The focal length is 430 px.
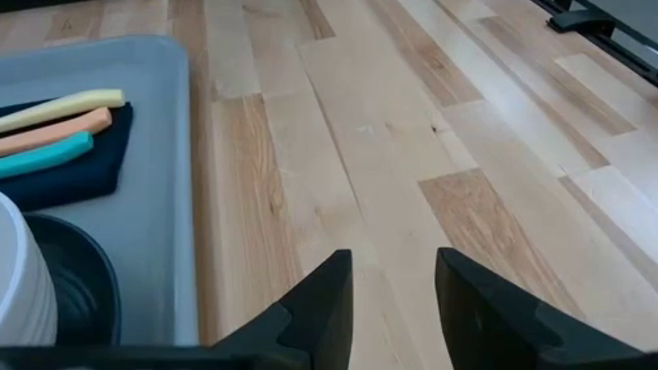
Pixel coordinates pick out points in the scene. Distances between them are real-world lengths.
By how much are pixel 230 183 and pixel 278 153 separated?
42mm

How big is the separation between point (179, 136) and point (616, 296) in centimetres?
28.7

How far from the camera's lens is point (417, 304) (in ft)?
0.727

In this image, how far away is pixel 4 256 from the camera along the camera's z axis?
18.7 cm

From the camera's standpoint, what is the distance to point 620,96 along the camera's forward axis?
334mm

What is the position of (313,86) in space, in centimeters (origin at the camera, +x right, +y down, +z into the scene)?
(-1.3, -8.7, 38.2)

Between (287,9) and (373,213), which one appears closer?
(373,213)

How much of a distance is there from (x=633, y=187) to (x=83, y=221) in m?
0.359

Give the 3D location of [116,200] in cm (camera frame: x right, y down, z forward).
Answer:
(-14.2, 1.1, 29.5)

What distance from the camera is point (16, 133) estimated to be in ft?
1.153

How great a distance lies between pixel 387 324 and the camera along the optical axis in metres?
0.216

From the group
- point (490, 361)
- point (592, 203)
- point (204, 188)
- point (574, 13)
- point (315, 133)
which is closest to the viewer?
point (490, 361)

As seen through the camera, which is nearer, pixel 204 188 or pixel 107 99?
pixel 204 188

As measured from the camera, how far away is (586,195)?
26.3cm

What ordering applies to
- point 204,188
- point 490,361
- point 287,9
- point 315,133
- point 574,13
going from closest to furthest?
1. point 490,361
2. point 204,188
3. point 315,133
4. point 574,13
5. point 287,9

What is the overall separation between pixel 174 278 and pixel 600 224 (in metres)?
0.246

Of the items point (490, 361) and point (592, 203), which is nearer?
point (490, 361)

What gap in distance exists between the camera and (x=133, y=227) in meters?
0.276

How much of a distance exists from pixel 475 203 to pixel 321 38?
0.858 feet

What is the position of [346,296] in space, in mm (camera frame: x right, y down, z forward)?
(4, 22, 85)

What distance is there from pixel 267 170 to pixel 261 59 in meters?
0.161

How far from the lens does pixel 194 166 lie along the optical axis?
317 mm

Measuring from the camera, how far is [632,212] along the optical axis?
0.250 metres
